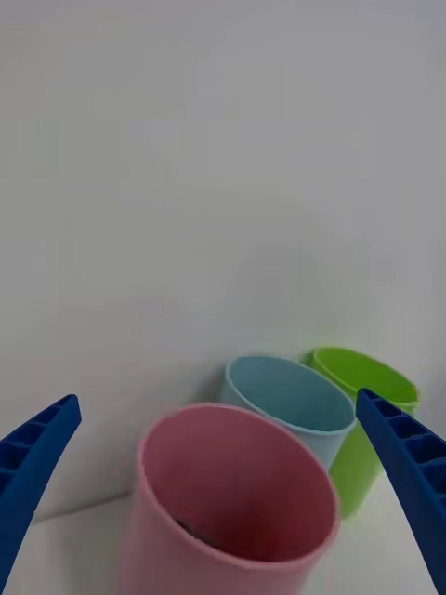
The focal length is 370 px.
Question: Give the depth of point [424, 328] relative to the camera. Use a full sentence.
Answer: The camera is separated from point [424, 328] by 78.2 cm.

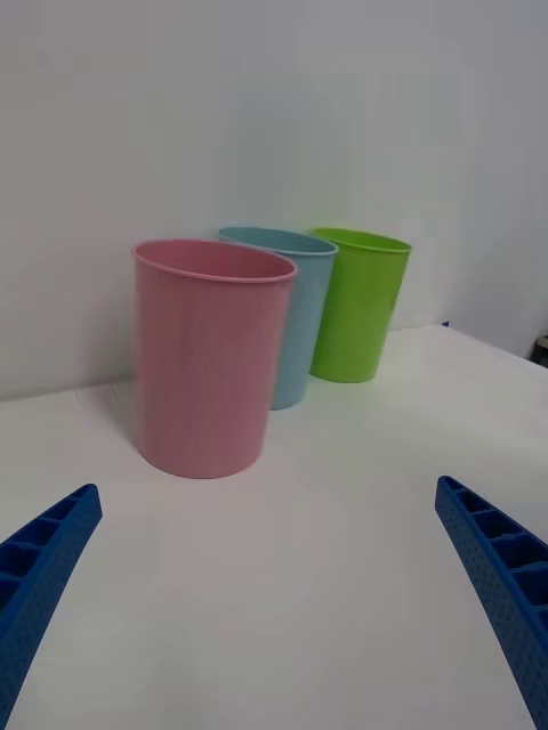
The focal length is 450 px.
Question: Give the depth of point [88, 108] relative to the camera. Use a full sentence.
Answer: The camera is separated from point [88, 108] by 48.7 cm.

